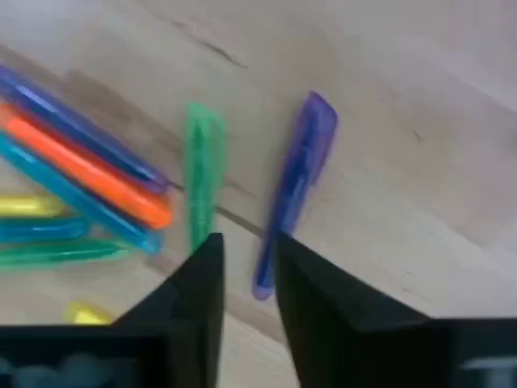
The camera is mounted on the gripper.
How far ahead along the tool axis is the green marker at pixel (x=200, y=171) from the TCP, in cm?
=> around 4.0 cm
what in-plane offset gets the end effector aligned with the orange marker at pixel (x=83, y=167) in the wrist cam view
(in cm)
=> left 6.8 cm; up 1.4 cm
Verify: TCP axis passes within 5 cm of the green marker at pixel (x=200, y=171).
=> yes
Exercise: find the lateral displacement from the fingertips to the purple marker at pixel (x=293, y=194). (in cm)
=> right 1.7 cm
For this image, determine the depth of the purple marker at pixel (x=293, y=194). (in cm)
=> around 13.6 cm
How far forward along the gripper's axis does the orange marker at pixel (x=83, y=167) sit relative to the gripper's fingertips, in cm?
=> around 4.4 cm
